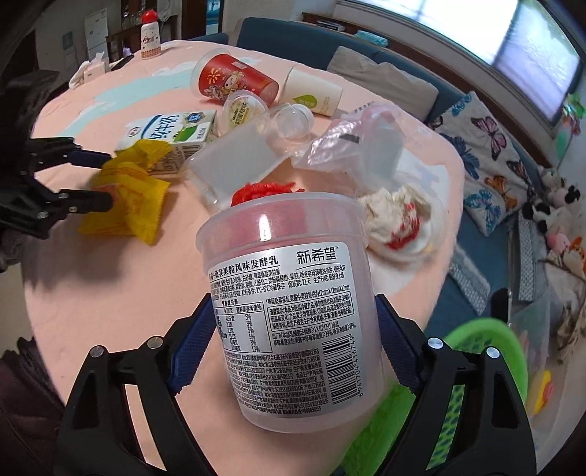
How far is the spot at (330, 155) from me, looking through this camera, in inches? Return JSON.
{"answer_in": 6}

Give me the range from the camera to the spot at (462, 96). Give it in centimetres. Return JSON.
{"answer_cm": 72}

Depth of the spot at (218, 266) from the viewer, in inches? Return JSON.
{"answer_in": 3}

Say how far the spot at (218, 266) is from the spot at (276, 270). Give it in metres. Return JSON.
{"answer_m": 0.03}

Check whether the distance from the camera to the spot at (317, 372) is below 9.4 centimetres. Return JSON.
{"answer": true}

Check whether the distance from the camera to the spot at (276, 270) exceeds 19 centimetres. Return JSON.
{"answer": false}

